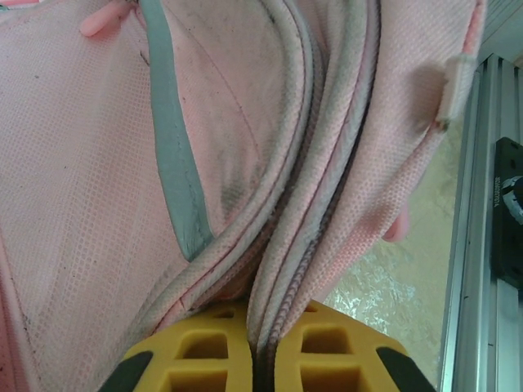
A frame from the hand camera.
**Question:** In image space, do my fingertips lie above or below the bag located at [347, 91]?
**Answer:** Below.

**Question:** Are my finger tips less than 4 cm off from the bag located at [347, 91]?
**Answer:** No.

